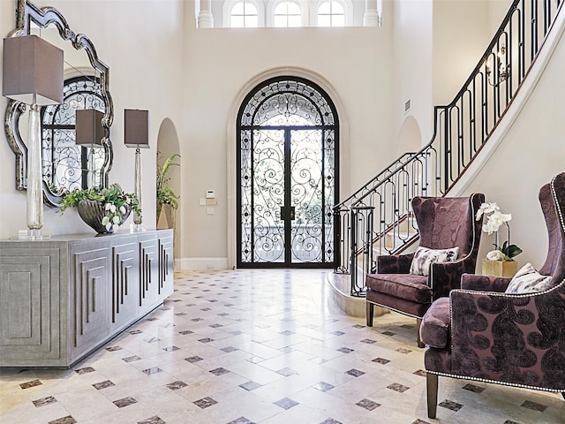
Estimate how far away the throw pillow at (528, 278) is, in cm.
236.1
